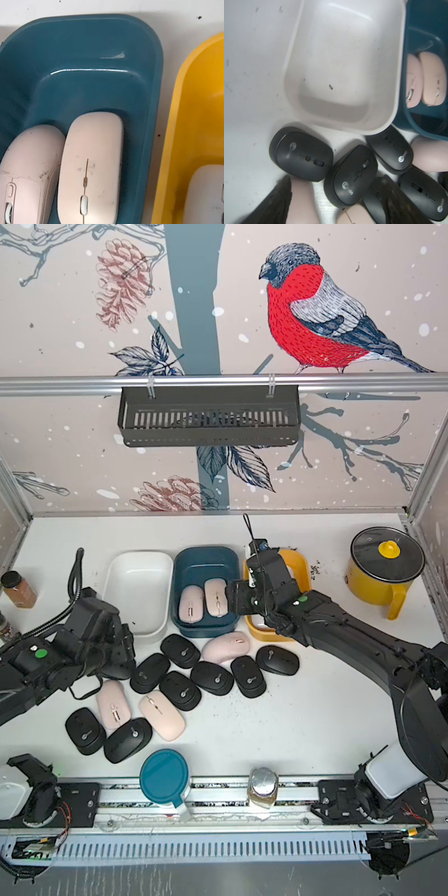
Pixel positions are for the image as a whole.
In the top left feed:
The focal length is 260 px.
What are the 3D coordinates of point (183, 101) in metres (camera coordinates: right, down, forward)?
(0.053, -0.006, 0.203)

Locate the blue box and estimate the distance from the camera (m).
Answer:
[76, 31], 0.263 m

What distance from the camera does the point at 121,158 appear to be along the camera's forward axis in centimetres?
24.9

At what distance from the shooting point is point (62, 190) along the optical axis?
228mm

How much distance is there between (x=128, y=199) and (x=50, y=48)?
16.9cm

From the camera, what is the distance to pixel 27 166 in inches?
9.18

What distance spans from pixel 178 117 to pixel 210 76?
0.064 meters

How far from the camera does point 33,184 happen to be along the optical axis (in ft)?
0.741

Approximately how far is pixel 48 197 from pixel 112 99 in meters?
0.113

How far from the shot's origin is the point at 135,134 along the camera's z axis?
25.4cm

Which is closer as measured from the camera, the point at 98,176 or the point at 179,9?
the point at 98,176

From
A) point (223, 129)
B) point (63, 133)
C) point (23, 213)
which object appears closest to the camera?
point (23, 213)

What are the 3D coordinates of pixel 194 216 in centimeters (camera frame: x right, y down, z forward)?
(6.2, 7.4, 19.3)

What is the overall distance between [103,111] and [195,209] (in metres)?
0.127

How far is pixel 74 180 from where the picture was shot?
22.7 cm

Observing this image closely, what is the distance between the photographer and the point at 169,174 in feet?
0.581

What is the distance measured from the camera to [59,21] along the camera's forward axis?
25.9 centimetres

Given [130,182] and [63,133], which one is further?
[63,133]
